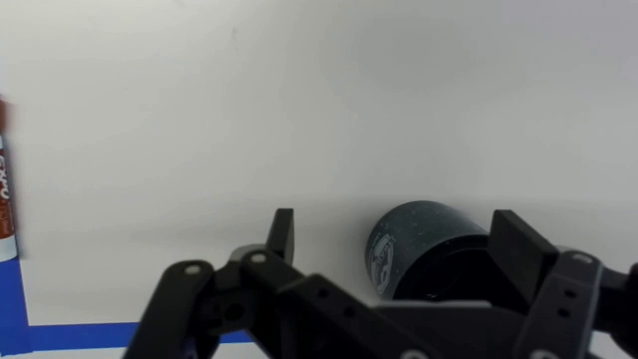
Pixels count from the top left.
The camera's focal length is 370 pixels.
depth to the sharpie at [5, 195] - 10 inches.
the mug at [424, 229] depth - 9 inches.
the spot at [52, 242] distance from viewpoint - 11 inches.
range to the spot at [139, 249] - 11 inches.
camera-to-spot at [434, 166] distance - 12 inches.
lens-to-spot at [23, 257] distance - 11 inches.
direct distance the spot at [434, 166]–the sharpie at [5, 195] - 13 inches.
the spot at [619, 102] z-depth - 12 inches.
